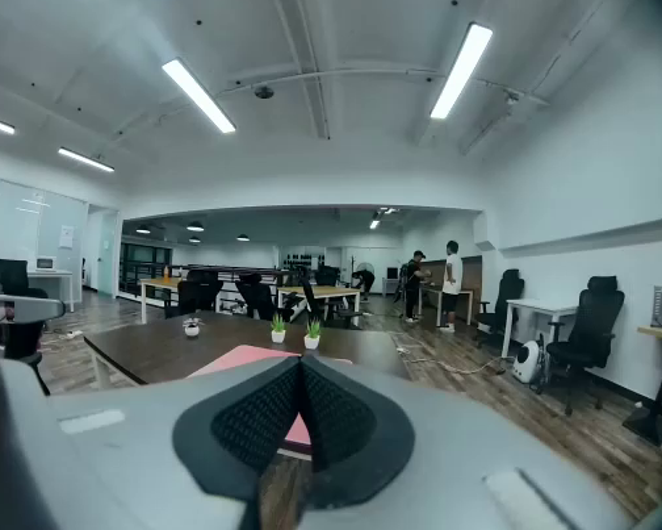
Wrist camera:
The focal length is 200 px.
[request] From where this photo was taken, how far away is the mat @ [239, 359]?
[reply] 58.9 centimeters
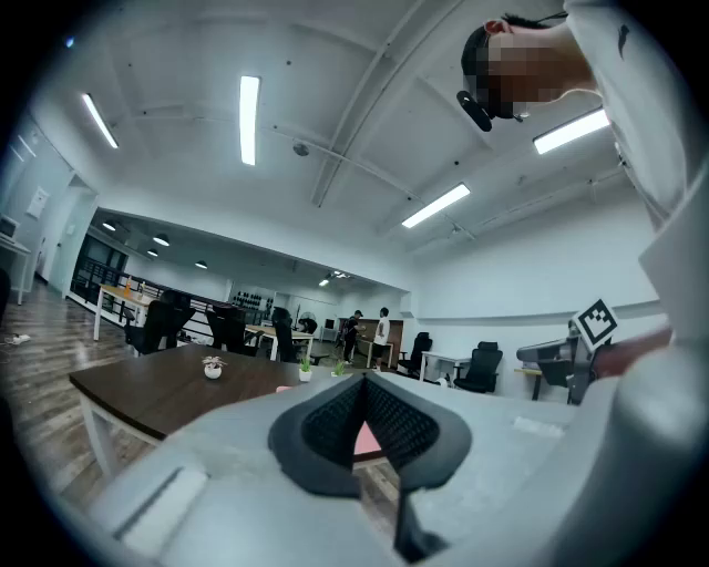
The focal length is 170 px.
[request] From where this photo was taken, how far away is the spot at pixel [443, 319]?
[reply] 322.0 centimeters
